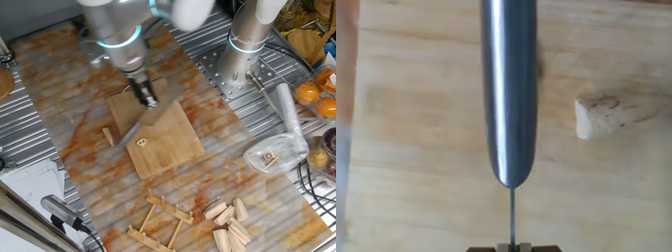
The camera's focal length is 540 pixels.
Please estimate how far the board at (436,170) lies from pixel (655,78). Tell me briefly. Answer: They're about 17.1 centimetres apart.
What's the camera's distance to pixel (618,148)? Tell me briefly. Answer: 38.6 centimetres.
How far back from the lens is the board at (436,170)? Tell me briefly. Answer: The depth is 40.5 centimetres.
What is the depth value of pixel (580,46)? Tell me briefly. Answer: It's roughly 37.7 centimetres from the lens.
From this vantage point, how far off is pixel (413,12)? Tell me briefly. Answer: It's roughly 38.7 centimetres from the lens.
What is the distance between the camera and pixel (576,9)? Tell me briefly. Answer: It's 37.4 centimetres away.
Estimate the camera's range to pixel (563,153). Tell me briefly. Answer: Somewhere near 39.2 centimetres.
